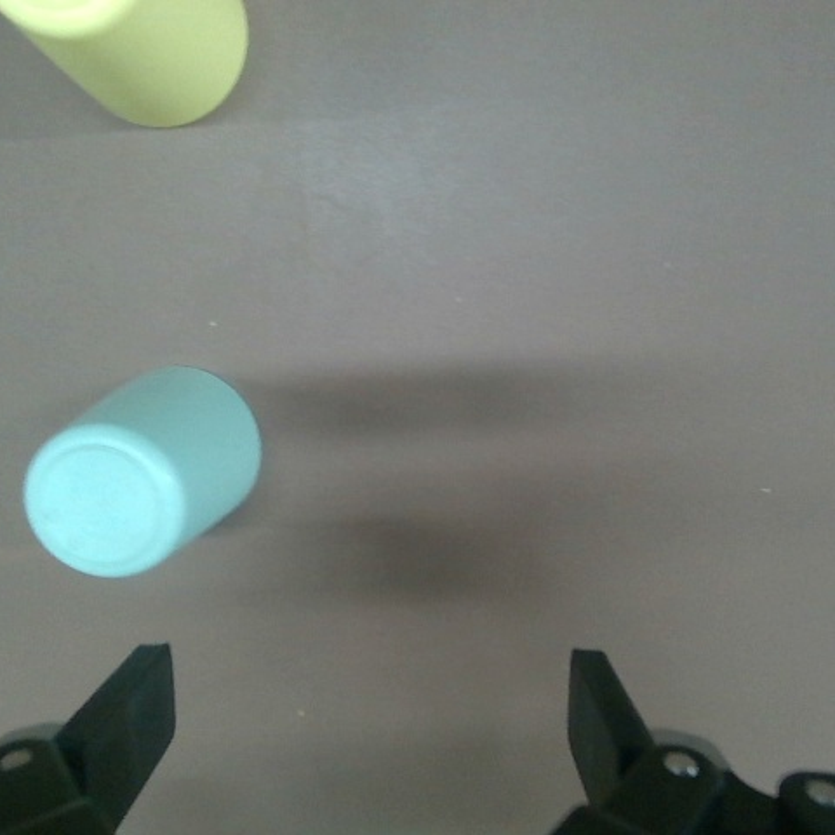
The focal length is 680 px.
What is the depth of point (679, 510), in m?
0.321
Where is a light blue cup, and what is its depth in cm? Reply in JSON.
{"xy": [160, 460], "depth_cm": 23.0}
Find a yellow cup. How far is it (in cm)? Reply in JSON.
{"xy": [160, 61], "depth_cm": 23.6}
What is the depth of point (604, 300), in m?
0.300
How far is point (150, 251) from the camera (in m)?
0.293
